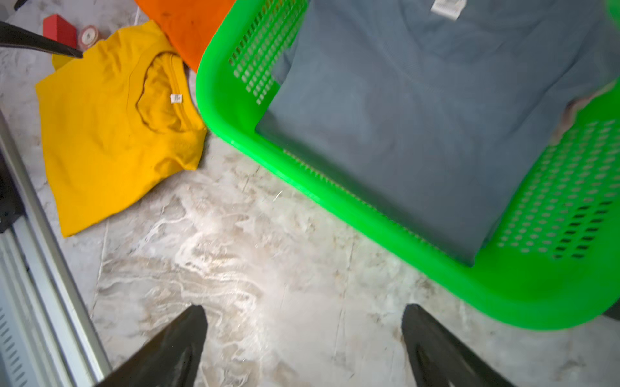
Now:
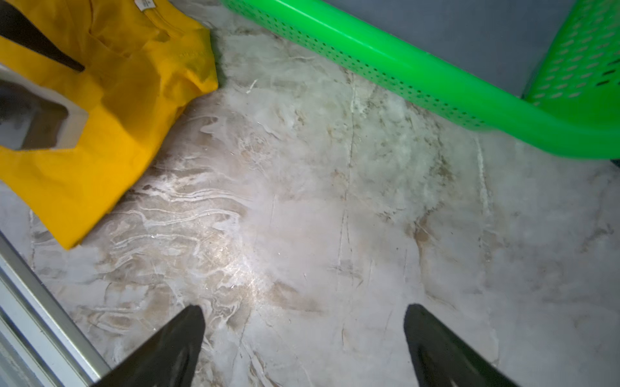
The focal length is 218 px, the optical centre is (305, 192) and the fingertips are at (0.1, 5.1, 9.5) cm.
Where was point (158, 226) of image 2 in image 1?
[192, 297]
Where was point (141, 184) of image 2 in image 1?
[184, 260]
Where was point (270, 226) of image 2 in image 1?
[280, 312]
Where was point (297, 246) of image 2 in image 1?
[300, 333]
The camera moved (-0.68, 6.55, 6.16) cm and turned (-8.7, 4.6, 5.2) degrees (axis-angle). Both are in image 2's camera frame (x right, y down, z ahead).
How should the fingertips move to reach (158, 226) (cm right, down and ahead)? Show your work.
Same point in image 1: (192, 297)
Lens distortion: small, but non-square pixels can throw off triangulation
Depth ≈ 23.0 cm
Right of the camera ≈ -15.6 cm
Down from the camera ≈ 3.4 cm
From the fingertips = (right, down, depth) − fingertips = (-15.6, 3.4, 23.0) − (0.1, 5.1, 9.5) = (-15.7, -1.7, 13.5) cm
Between the fingers? no
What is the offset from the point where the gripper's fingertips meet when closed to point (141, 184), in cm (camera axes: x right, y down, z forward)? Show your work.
Same point in image 1: (184, 260)
Lens distortion: small, but non-square pixels can throw off triangulation
Depth ≈ 23.1 cm
Right of the camera = (x − centre x) × depth ÷ focal length = (141 − 305) × 23.1 ÷ 218 = -17.4 cm
Down from the camera = (y − centre y) × depth ÷ focal length = (184 − 192) × 23.1 ÷ 218 = -0.8 cm
From the fingertips = (right, down, depth) − fingertips = (-17.4, -0.8, 23.1) − (0.1, 5.1, 9.5) = (-17.5, -5.9, 13.6) cm
Between the fingers? no
